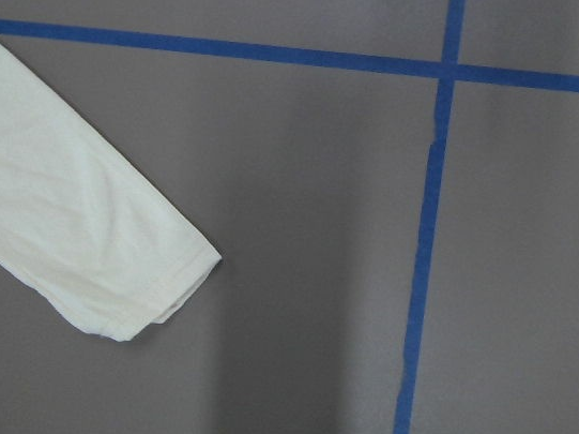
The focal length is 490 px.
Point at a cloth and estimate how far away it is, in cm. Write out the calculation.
Pixel: (87, 233)
Edges: (2, 265), (112, 148)
Size in pixels = √((112 - 2)² + (265 - 148)²) = 161 px
Physical size ≈ 11.4 cm
Depth = focal length × physical size / size in pixels = 490 × 11.4 / 161 = 34.7 cm
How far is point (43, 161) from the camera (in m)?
0.334
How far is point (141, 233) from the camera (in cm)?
32.7
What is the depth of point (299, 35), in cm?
31.4
